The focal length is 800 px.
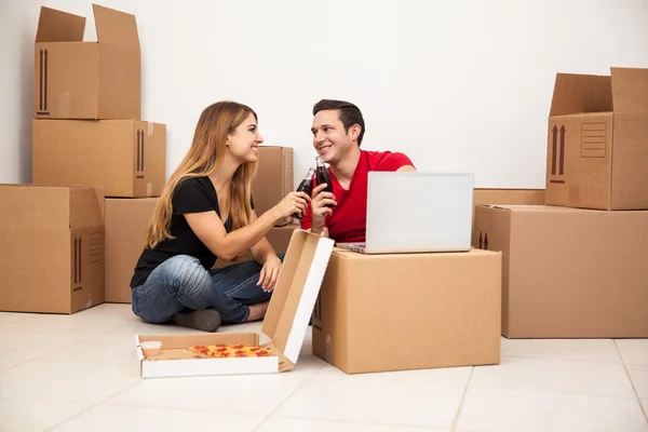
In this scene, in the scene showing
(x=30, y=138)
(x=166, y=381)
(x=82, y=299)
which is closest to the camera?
(x=166, y=381)

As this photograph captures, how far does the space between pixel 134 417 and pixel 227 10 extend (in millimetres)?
2342

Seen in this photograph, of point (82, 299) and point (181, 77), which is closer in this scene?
point (82, 299)

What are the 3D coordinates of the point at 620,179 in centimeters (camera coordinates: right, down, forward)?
(97, -12, 261)

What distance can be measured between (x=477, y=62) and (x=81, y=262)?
1830mm

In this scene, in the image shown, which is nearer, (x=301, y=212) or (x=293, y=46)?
(x=301, y=212)

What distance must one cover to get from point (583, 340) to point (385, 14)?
1.65 m

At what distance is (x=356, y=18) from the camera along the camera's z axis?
3508 mm

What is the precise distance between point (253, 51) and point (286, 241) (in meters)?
0.95

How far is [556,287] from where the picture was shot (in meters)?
2.65

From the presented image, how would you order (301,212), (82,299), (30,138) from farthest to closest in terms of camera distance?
(30,138), (82,299), (301,212)

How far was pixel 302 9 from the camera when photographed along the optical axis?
11.7 ft

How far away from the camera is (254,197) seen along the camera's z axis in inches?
130

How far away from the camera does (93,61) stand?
324 centimetres

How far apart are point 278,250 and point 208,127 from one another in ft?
2.13

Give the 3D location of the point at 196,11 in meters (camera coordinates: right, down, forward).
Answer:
(-0.59, -0.94, 3.66)

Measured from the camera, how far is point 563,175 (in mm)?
2826

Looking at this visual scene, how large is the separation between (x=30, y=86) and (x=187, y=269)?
1.51 meters

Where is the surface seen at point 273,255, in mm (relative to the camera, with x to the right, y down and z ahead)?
(-179, 140, 2844)

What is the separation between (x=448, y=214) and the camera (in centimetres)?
222

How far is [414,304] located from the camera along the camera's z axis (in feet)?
7.14

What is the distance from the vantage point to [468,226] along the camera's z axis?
2.24 m

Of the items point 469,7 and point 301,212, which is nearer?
point 301,212
